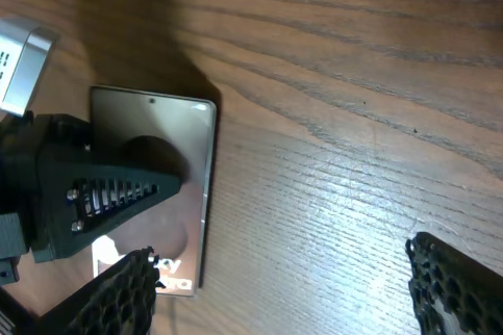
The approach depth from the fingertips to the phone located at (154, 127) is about 0.130 meters.
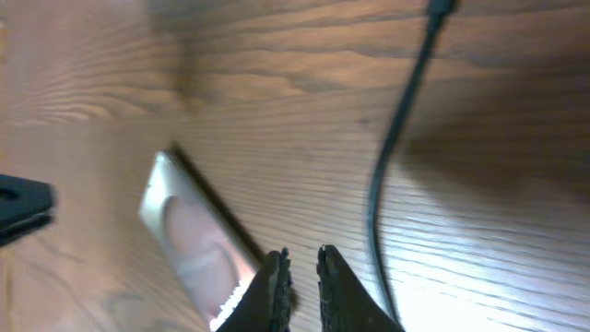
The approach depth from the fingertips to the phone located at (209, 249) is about 0.101 meters.
